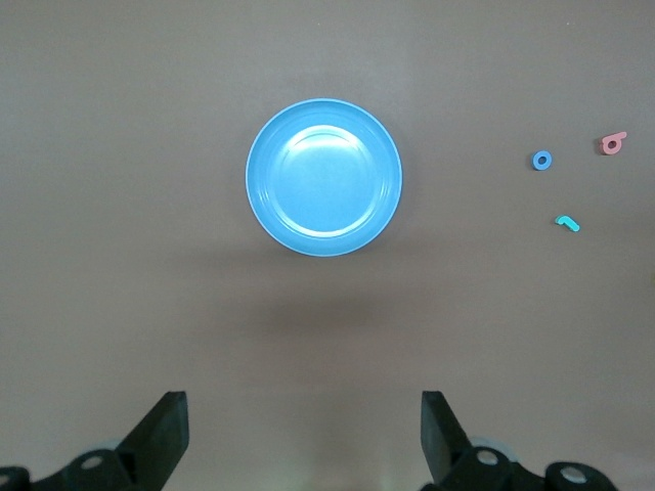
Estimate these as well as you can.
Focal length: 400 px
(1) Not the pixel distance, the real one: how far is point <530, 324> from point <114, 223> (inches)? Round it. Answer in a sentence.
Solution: Measured in 3D, the distance from point <530, 324> to point <114, 223> is 24 inches.
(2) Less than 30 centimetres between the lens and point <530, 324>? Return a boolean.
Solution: False
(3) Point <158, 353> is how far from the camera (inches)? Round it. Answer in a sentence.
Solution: The z-distance from the camera to point <158, 353> is 23 inches.
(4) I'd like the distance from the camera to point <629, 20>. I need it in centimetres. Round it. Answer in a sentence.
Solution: The camera is separated from point <629, 20> by 49 centimetres.
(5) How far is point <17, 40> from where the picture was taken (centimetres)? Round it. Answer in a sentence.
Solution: The camera is separated from point <17, 40> by 48 centimetres.
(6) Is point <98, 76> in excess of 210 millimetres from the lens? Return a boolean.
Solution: True
